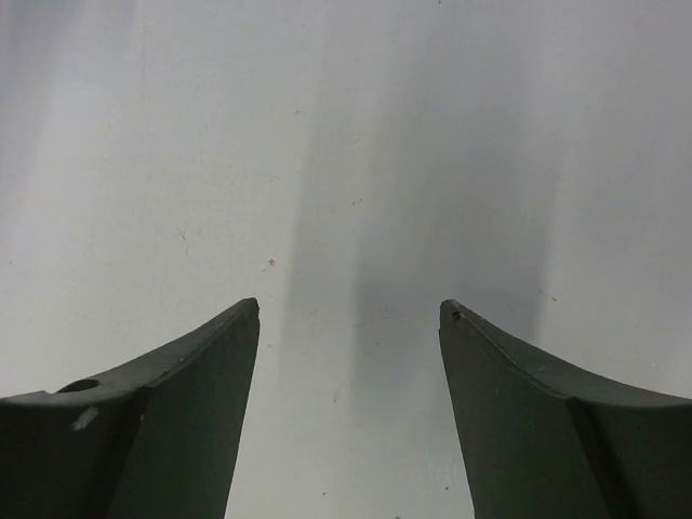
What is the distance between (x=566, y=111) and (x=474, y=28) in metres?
0.062

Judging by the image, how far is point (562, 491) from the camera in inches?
2.62

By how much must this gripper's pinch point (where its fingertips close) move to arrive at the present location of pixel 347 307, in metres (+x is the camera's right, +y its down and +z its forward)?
(0.002, 0.009, 0.066)

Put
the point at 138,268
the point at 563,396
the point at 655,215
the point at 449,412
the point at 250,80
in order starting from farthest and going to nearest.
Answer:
the point at 138,268
the point at 250,80
the point at 449,412
the point at 655,215
the point at 563,396

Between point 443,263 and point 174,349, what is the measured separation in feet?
0.438

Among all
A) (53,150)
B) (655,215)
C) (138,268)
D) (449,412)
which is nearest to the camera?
(655,215)

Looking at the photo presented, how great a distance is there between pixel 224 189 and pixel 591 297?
0.667ft

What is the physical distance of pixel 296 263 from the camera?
231 millimetres

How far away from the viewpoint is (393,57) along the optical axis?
0.721 ft

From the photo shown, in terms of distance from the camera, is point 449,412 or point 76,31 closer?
point 449,412

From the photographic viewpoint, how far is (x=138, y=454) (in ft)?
0.219

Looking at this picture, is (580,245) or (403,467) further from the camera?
(403,467)

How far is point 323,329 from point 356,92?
12.7 cm

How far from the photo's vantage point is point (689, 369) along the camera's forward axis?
0.156m

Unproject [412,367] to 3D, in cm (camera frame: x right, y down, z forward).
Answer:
(3.2, 5.3, 19.9)

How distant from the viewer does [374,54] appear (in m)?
0.224

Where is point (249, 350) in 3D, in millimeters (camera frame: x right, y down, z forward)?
(-31, 31, 136)

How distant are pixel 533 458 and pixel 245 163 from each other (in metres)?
0.221

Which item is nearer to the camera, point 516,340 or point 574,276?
point 516,340

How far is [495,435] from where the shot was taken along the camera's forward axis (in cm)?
9.2

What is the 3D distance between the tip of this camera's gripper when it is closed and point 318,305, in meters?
0.075

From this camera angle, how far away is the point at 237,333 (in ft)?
0.401

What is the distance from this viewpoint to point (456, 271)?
19.5 cm

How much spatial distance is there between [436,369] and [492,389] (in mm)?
104

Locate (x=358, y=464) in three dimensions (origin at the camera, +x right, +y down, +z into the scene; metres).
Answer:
(0.006, 0.102, 0.205)

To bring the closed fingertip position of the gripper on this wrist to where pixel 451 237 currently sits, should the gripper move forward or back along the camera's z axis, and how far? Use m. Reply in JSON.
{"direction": "forward", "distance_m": 0.048}

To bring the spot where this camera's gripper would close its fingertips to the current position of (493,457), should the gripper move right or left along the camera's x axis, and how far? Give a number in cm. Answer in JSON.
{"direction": "right", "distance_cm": 3.4}
